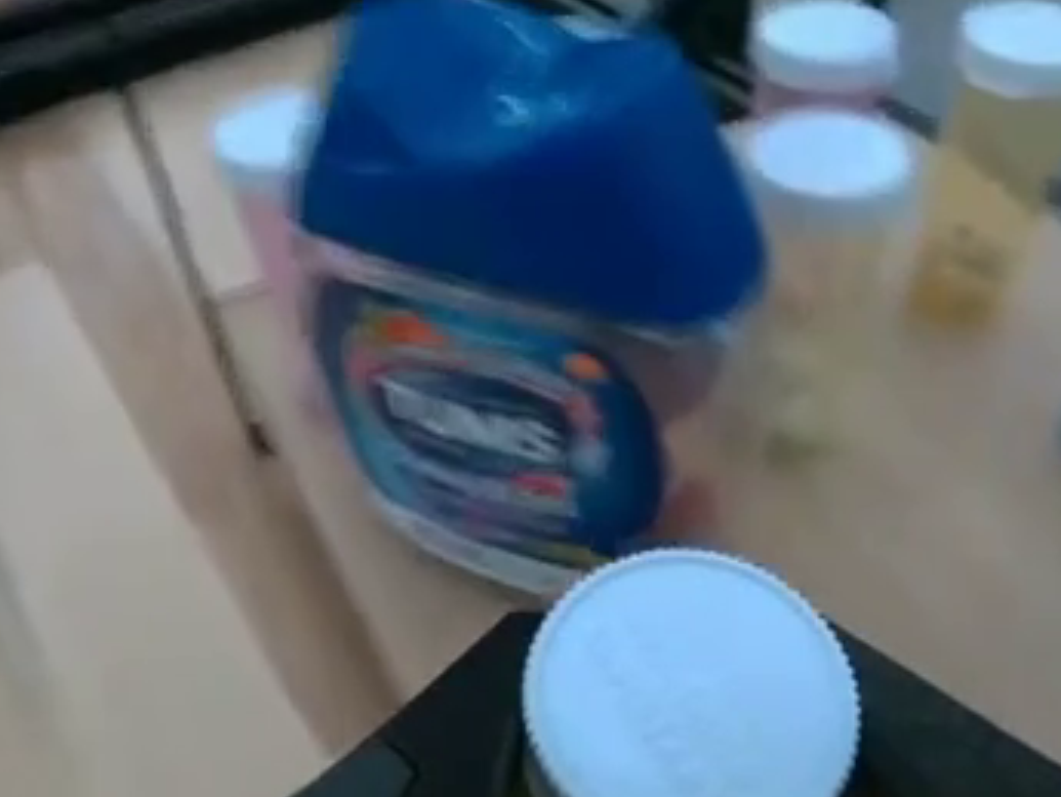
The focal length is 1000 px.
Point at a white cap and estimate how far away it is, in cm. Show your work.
Location: (687, 687)
Edge pixels: (527, 721), (856, 721)
Apparent span = 856 − 527 = 329 px
Physical span ≈ 2.5 cm
Distance from the camera = focal length × physical span / apparent span = 1000 × 2.5 / 329 = 7.6 cm
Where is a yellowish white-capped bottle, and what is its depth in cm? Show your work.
Location: (1037, 50)
Edge pixels: (976, 324), (1043, 5)
Apparent span = √((1043 − 976)² + (324 − 5)²) = 326 px
Physical span ≈ 6.6 cm
Distance from the camera = focal length × physical span / apparent span = 1000 × 6.6 / 326 = 20.2 cm
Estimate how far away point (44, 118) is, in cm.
40.8
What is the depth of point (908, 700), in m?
0.08
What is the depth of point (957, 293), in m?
0.22
